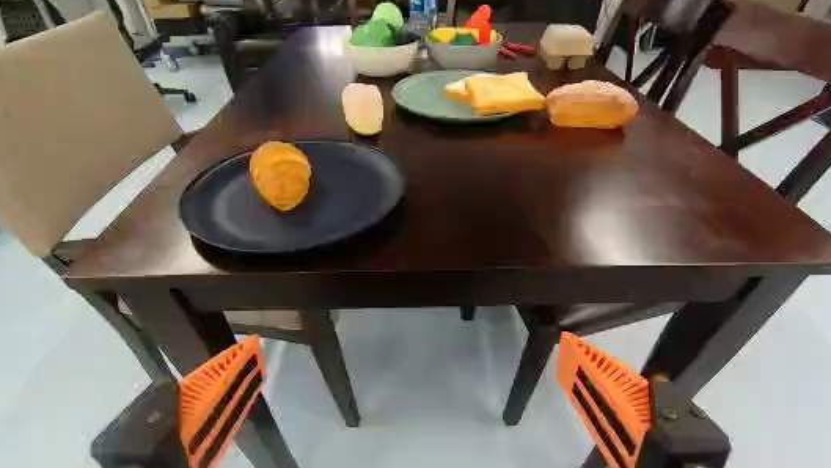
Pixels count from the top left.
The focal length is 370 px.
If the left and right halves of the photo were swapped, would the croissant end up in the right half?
Yes

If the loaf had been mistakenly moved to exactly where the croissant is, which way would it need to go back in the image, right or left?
Right

